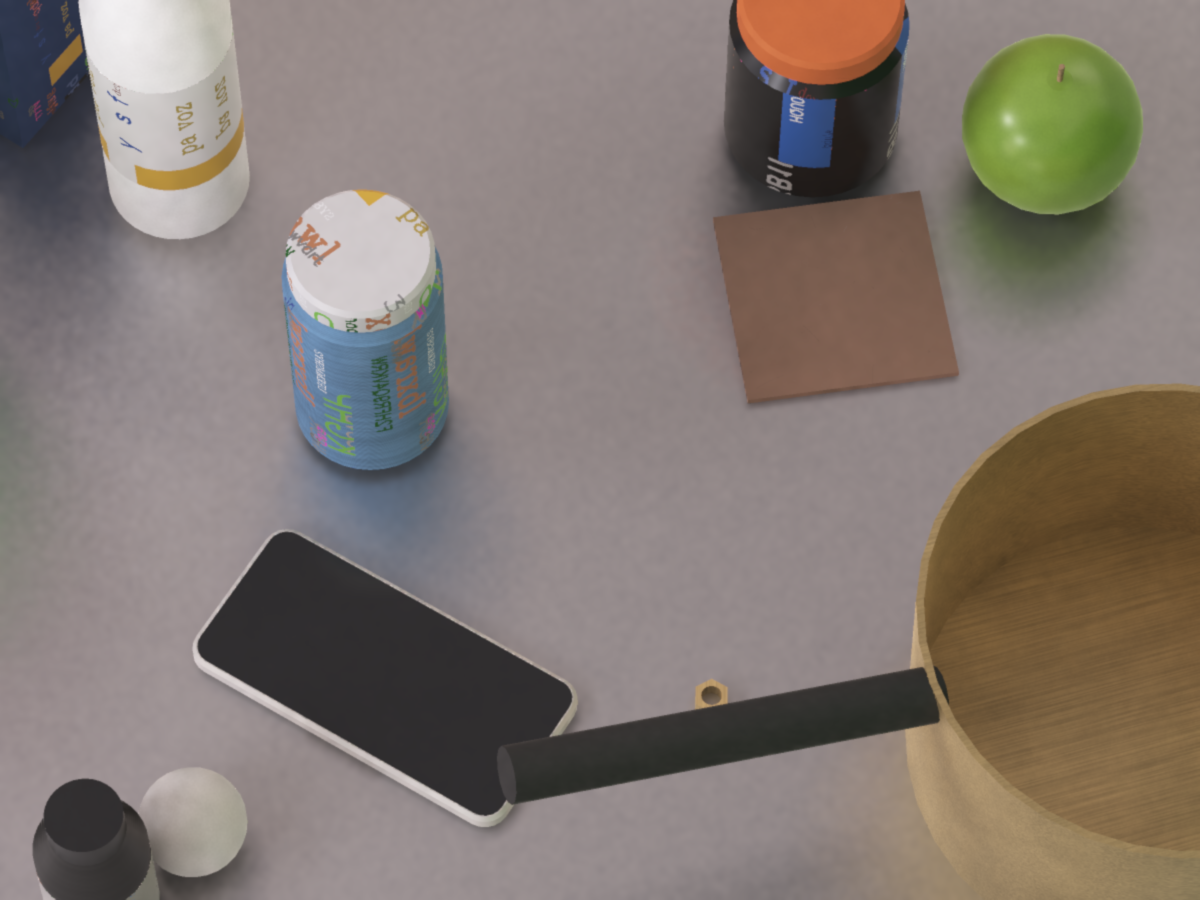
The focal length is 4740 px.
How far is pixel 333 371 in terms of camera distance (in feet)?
6.151

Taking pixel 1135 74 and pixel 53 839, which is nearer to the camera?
pixel 53 839

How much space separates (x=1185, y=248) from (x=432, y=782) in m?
0.402

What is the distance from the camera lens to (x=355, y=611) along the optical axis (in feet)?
6.270

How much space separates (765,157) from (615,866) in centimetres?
31.8

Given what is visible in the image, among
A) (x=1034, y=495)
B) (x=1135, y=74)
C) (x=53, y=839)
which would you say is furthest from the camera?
(x=1135, y=74)

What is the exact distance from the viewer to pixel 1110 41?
205.1cm

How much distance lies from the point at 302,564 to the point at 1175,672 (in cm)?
35.5

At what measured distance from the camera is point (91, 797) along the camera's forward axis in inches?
69.92

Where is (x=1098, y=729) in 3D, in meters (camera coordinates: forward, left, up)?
(1.893, -0.199, -0.112)

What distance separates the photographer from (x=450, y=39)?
6.724ft

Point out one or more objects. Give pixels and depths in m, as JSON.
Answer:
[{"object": "jar", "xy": [366, 329], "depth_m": 1.846}, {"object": "tile", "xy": [834, 297], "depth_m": 1.987}]

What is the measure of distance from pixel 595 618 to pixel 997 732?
169 millimetres

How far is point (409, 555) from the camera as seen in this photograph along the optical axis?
1932 millimetres

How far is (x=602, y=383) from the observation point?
1.970m

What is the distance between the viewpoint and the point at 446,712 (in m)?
1.890

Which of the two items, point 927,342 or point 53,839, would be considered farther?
point 927,342

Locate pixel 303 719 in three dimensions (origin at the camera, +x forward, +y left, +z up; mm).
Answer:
(1889, 118, -107)
